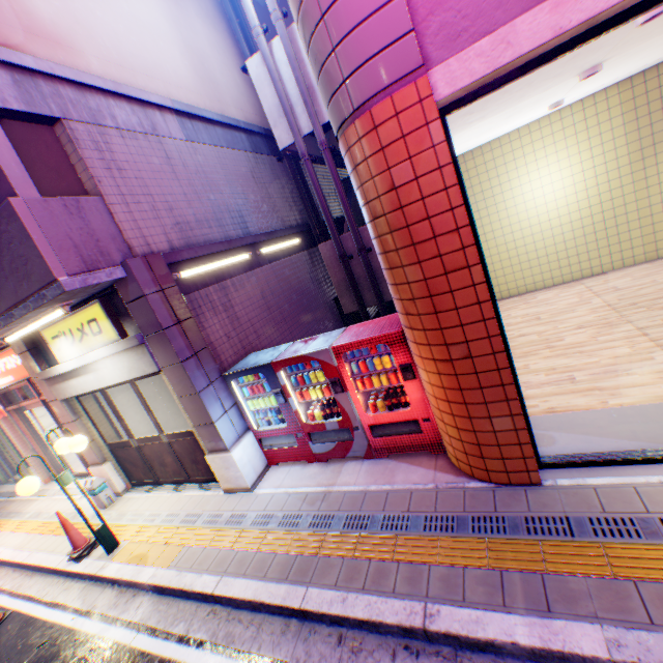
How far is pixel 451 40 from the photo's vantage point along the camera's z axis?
109 inches

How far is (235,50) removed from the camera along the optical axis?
9.58 meters

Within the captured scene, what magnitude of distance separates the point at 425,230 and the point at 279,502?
184 inches

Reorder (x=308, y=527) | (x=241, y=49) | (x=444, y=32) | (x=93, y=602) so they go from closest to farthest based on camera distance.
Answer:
(x=444, y=32)
(x=308, y=527)
(x=93, y=602)
(x=241, y=49)

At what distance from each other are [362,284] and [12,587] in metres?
9.69

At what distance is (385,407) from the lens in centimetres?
518

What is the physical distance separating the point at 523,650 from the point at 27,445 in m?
13.2

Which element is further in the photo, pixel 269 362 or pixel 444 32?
pixel 269 362

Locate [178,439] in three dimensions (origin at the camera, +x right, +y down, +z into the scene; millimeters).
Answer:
(-3021, 2141, 6555)

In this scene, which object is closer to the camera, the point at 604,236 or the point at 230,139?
the point at 230,139

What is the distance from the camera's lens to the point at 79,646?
14.8 ft

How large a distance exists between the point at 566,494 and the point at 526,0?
462cm

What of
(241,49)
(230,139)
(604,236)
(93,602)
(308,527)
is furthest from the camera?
(241,49)

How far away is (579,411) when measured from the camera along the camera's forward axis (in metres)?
4.76

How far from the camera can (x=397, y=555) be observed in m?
3.76

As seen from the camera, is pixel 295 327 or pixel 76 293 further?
pixel 295 327

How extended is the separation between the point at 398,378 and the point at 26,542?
9.09 m

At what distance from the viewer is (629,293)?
7500 millimetres

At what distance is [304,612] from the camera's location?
12.0 ft

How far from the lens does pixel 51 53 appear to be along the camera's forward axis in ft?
16.0

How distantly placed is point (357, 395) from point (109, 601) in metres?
4.93

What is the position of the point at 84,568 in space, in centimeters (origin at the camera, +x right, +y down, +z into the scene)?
(-428, 410, 574)

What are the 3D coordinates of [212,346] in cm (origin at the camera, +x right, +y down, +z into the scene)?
(-222, 28, 619)
